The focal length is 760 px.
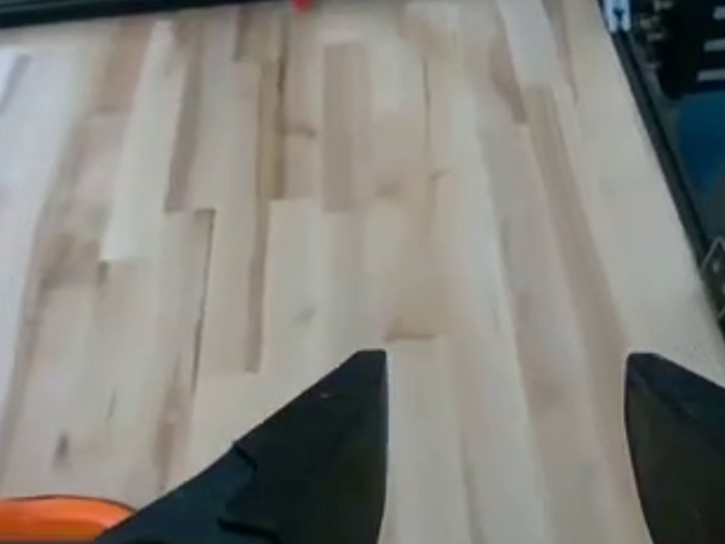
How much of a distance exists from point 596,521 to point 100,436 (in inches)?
12.75

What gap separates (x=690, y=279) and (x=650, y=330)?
56 millimetres

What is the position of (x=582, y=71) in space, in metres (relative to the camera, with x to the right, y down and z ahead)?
(0.202, -0.183, 0.677)

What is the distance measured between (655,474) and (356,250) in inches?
19.70

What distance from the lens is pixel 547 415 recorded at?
0.49 meters

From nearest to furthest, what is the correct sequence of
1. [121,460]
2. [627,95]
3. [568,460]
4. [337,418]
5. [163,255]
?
[337,418] → [568,460] → [121,460] → [163,255] → [627,95]

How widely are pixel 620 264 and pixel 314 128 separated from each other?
0.955 ft

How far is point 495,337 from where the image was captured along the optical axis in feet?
1.73

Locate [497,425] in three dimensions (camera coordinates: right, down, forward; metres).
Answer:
(0.088, 0.099, 0.489)

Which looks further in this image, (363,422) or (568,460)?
(568,460)

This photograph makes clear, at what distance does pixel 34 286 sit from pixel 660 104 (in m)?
0.54

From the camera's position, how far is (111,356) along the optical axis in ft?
1.84

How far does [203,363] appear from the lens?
54.8 cm

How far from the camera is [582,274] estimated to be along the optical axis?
0.55m

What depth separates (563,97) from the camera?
0.66 meters

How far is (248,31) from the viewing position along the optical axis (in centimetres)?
76.9

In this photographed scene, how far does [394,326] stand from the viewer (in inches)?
21.40

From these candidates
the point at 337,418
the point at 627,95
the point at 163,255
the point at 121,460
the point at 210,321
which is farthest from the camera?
the point at 627,95

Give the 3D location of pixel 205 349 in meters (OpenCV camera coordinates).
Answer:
(-0.109, 0.054, 0.554)

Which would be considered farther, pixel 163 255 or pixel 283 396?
pixel 163 255

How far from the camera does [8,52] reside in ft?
2.60

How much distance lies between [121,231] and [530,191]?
0.33 metres

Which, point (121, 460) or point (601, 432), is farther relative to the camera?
point (121, 460)
